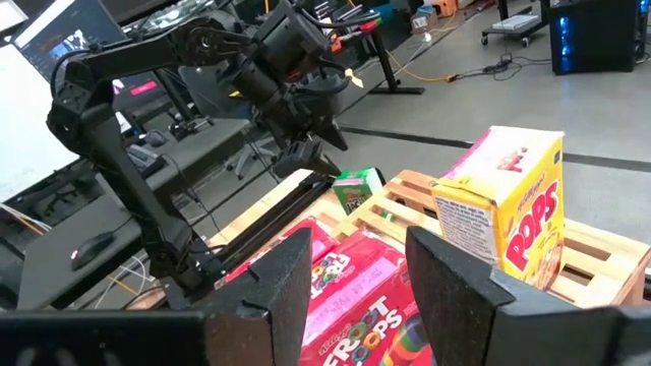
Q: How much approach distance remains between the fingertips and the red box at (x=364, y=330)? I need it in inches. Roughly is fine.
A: 1 inch.
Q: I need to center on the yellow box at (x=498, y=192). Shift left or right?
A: Right.
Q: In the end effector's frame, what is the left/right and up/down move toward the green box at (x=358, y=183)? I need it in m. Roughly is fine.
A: You'd move 0.03 metres right and 0.14 metres down.
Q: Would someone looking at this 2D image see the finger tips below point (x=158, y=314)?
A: Nope.
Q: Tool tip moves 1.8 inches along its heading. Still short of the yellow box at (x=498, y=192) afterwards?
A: Yep.
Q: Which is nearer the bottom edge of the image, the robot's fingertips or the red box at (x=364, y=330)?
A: The red box at (x=364, y=330) is closer to the bottom edge than the robot's fingertips.
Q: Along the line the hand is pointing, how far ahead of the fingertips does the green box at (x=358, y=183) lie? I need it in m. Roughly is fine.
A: 0.42 metres.
